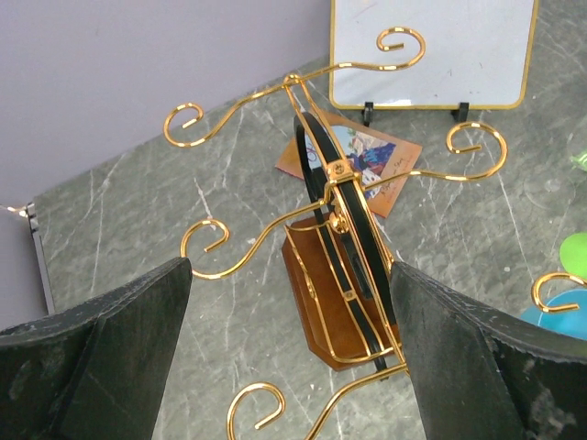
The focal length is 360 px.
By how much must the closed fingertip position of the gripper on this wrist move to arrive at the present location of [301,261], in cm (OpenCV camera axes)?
(1.1, 3.5, 34.8)

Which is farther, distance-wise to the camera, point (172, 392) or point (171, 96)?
point (171, 96)

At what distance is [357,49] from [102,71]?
38.2cm

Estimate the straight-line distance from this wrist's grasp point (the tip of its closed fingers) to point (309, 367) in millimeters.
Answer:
370

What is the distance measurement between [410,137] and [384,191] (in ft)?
0.356

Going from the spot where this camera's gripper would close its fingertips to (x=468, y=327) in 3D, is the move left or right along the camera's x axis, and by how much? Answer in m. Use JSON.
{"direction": "right", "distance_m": 0.039}

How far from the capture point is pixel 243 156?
0.610m

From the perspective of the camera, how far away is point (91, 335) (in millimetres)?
79

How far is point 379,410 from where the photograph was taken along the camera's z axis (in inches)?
17.61

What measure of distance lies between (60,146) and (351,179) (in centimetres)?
54.1

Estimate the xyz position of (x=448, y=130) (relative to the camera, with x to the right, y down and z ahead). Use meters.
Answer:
(0.251, -0.149, 0.577)

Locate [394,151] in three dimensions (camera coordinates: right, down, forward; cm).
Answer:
(16.1, -11.1, 56.5)

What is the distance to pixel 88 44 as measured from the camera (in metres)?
0.468

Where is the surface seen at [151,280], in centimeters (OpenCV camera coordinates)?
(-4.5, 1.9, 11.5)

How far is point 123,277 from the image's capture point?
55.7 cm

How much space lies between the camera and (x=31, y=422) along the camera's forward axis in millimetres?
64

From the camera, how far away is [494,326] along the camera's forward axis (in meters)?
0.081

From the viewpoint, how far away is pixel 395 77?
0.566 m

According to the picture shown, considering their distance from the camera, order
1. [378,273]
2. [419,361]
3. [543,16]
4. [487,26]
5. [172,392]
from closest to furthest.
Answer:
[419,361] → [378,273] → [172,392] → [487,26] → [543,16]

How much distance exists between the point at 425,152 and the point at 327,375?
0.366 meters

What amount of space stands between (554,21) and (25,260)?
39.66 inches

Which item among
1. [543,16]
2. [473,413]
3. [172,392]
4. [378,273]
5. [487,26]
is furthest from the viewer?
[543,16]

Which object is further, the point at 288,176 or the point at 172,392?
the point at 288,176

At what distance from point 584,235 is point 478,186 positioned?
15.0 centimetres

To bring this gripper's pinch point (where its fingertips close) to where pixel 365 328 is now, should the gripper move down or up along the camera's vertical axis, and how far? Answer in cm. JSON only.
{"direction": "down", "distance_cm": 10.9}

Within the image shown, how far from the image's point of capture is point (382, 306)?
243 mm
